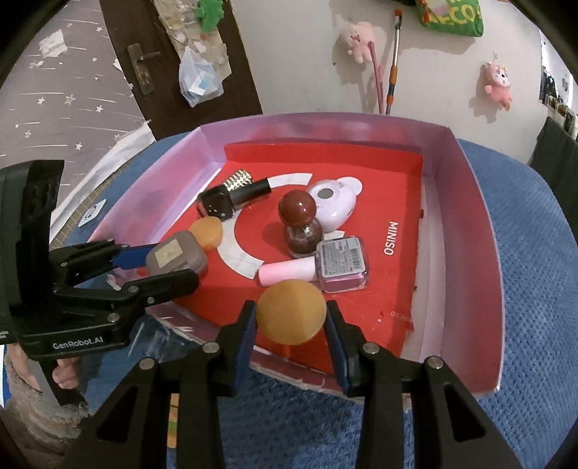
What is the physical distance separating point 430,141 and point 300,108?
1.313 metres

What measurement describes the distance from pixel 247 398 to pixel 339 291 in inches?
3.83

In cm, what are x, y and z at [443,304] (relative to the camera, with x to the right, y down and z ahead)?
(11.0, 3.9, 12.7)

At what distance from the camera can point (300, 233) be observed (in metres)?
0.160

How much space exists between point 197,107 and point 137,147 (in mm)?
414

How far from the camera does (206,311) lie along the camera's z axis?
0.539 feet

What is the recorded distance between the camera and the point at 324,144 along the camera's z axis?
22.3 centimetres

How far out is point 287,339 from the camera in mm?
106

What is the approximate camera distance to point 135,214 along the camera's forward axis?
8.25 inches

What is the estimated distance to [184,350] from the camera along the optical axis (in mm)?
148

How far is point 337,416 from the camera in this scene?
0.104 metres

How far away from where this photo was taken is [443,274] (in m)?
0.140

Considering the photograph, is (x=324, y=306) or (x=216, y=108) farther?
(x=216, y=108)

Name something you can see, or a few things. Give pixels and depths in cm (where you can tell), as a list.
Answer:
- orange round disc [291,312]: 11.0 cm
- blue textured cover [535,289]
- dark door [173,54]

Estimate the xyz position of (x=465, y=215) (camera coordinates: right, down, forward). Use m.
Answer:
(0.122, -0.024, 0.116)

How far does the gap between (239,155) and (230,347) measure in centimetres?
26.6

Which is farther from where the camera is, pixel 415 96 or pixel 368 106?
pixel 368 106

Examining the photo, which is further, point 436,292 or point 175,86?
point 175,86
